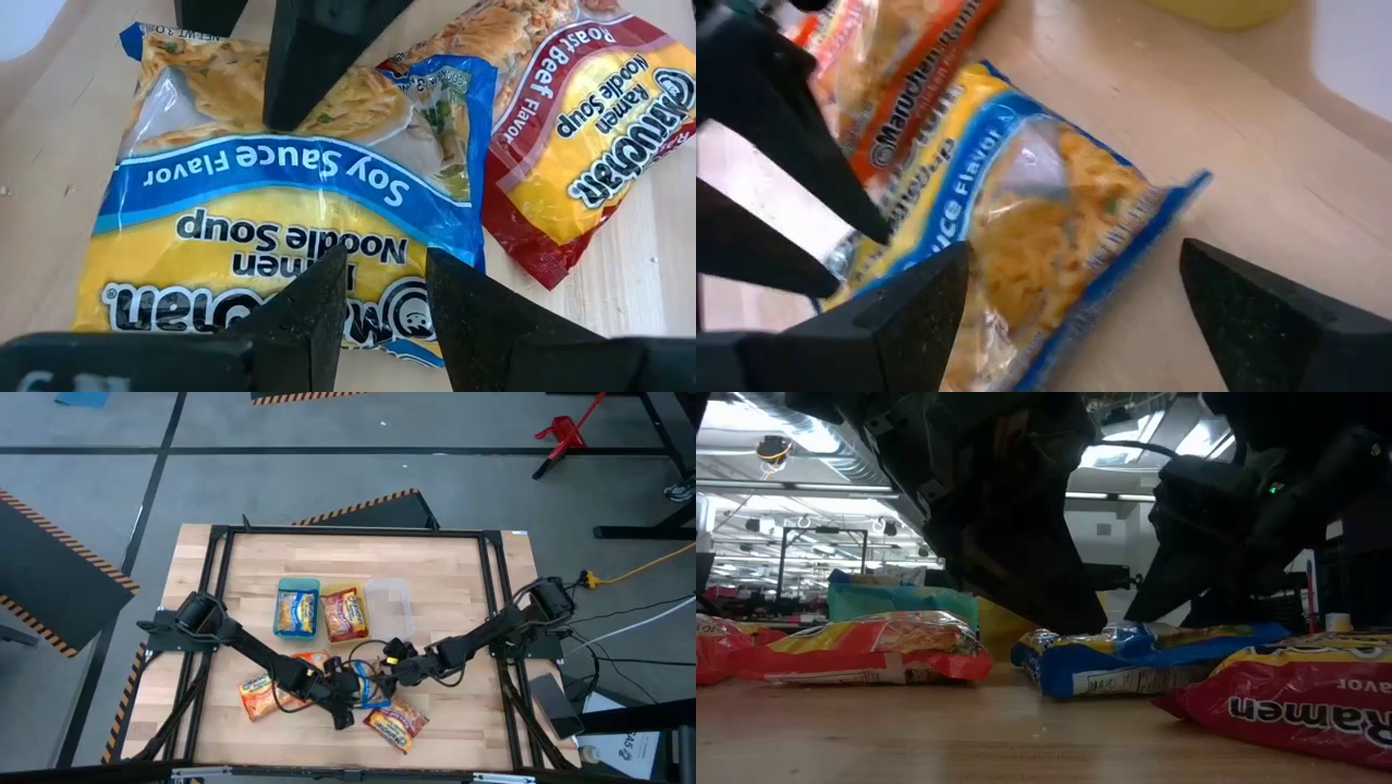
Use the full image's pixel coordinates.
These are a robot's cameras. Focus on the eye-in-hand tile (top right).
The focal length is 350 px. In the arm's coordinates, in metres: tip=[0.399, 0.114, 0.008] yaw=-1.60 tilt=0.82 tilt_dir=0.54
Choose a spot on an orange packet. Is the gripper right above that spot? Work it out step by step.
Orange packet: pixel (902, 76)
Going straight down, the gripper lands at: (1077, 255)
Error right in the picture ≈ -0.085 m
Error up in the picture ≈ 0.091 m
Picture right, in the arm's axes = (cos(yaw), sin(yaw)) = (cos(-1.60), sin(-1.60)) = (-0.029, -1.000)
Picture up, in the arm's axes = (-sin(yaw), cos(yaw)) = (1.000, -0.029)
Move = error right × picture right + error up × picture up = -0.085 × (-0.029, -1.000) + 0.091 × (1.000, -0.029) = (0.093, 0.082) m
Goal = tip + move = (0.399, 0.114) + (0.093, 0.082) = (0.492, 0.196) m
Length of the move = √(0.093² + 0.082²) = 0.124 m
Lined up (within 0.02 m)? 0.124 ≥ 0.02, so no
